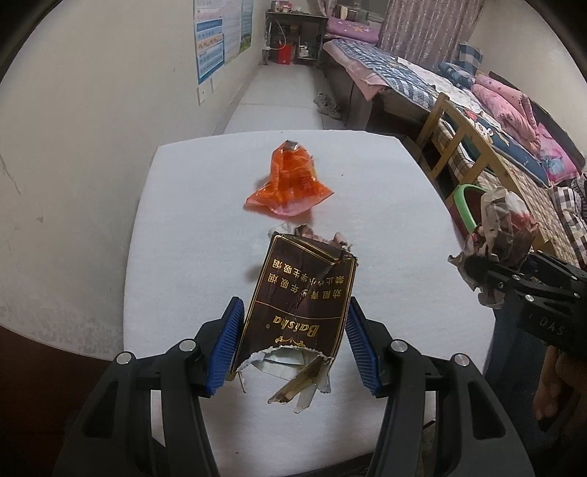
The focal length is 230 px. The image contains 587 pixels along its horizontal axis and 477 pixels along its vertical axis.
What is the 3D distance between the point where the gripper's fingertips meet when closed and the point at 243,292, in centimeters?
13.0

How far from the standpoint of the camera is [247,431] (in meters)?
0.170

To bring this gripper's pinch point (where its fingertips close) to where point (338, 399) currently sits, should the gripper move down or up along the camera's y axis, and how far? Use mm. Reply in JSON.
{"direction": "down", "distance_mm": 125}

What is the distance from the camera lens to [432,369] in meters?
0.062

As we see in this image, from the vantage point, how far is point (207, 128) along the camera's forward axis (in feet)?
2.995

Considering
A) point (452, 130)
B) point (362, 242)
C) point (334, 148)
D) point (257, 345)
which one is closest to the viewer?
point (257, 345)

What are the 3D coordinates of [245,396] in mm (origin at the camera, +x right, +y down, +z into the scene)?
(-49, 151, 190)

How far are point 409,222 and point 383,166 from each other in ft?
0.437

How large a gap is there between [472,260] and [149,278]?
0.334 m

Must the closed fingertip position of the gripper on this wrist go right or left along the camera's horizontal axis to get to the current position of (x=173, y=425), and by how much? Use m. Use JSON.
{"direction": "left", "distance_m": 0.030}

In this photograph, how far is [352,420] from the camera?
0.184 metres

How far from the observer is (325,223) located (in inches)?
12.04

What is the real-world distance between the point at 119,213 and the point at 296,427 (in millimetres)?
548

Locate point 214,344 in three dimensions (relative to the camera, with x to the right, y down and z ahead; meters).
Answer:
(-0.030, 0.036, 0.075)

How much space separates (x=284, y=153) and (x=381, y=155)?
23.3 cm

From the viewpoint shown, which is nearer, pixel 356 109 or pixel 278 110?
pixel 356 109

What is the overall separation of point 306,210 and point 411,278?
0.573 ft

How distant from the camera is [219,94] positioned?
0.949m

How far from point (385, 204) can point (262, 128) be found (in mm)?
1086

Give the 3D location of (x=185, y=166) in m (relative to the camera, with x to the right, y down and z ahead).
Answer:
(-0.186, -0.139, 0.339)

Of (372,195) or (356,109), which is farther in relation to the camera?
(356,109)

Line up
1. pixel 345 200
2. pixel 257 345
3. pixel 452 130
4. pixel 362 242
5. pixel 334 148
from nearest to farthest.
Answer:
pixel 257 345 < pixel 362 242 < pixel 345 200 < pixel 334 148 < pixel 452 130

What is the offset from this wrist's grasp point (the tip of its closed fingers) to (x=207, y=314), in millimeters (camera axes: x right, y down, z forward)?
(-95, 38, 99)

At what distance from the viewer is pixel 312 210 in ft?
1.033

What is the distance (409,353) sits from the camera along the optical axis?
6.7cm

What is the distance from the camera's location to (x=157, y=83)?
1.403ft

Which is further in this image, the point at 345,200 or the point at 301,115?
the point at 301,115
